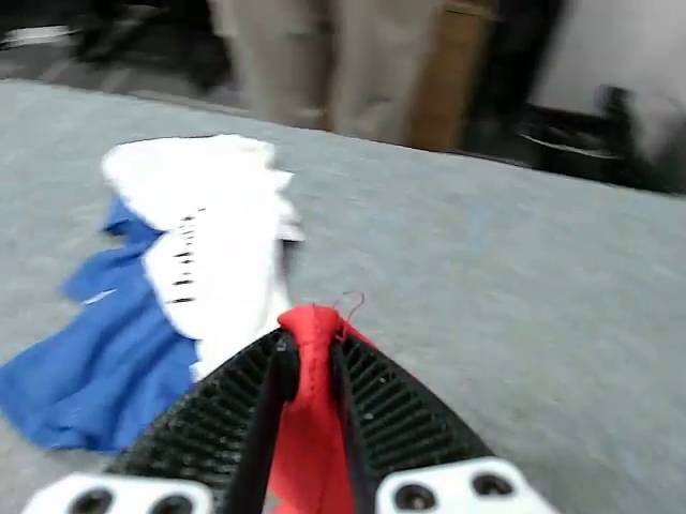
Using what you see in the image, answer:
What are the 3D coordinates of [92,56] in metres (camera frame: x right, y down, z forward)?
(-0.877, -0.722, 1.812)

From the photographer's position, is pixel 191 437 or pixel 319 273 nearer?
pixel 191 437

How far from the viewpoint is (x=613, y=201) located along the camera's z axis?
0.448 meters

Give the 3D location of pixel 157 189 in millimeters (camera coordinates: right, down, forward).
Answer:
(-163, -59, 461)

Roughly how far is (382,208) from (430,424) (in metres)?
0.370

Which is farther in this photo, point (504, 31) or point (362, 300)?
point (504, 31)

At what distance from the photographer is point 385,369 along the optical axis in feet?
0.366

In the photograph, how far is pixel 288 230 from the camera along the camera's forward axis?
0.422m

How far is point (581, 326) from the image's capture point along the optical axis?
371mm

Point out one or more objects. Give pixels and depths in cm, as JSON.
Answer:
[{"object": "blue shirt", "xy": [98, 365], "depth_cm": 36.0}]

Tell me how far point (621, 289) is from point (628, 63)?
3.837ft

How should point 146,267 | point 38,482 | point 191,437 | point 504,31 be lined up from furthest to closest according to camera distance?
point 504,31
point 146,267
point 38,482
point 191,437

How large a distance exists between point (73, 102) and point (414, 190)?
41.7 cm

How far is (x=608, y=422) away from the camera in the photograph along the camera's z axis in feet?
1.072

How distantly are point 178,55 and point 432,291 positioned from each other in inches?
67.84

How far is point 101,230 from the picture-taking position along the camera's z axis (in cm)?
45.5

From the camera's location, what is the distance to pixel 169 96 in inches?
64.91

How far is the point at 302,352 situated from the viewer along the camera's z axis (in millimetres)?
128
